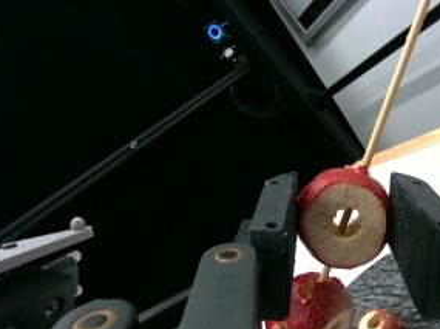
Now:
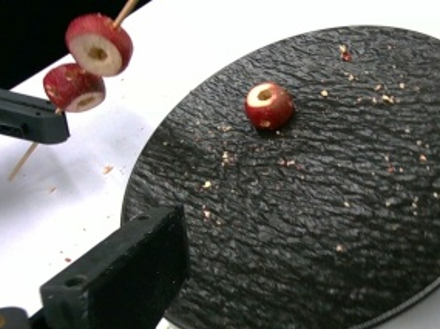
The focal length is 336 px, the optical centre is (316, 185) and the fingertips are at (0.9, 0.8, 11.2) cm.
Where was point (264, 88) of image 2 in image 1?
[370, 316]
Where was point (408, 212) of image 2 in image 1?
out of view
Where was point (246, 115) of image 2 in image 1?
out of view
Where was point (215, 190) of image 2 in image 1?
out of view
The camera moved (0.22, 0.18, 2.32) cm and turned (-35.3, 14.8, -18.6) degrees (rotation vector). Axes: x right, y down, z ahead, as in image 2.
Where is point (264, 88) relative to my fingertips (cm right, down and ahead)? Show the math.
In image 1: (370, 316)
Lens distortion: small, but the parallax is too slight for a reliable depth
Depth by eye ≈ 21.0 cm
Right of the camera = (x − centre x) × depth / focal length = (264 − 316) × 21.0 / 336 = -3.2 cm
Down from the camera = (y − centre y) × depth / focal length = (88 − 185) × 21.0 / 336 = -6.1 cm
From the fingertips = (right, down, depth) − fingertips = (-3.2, -6.1, 21.0) − (0.9, 0.8, 11.2) = (-4.1, -6.9, 9.8) cm
Would closing now pinch that exact spot? no
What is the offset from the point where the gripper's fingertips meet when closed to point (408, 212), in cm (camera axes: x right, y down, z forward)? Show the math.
In image 1: out of view, so can't triangulate
Depth by eye ≈ 14.8 cm
Right of the camera = (x − centre x) × depth / focal length = (408 − 316) × 14.8 / 336 = 4.1 cm
Down from the camera = (y − centre y) × depth / focal length = (212 − 185) × 14.8 / 336 = 1.2 cm
From the fingertips = (right, down, depth) − fingertips = (4.1, 1.2, 14.8) − (0.9, 0.8, 11.2) = (3.2, 0.4, 3.6) cm
Would closing now pinch that exact spot? no
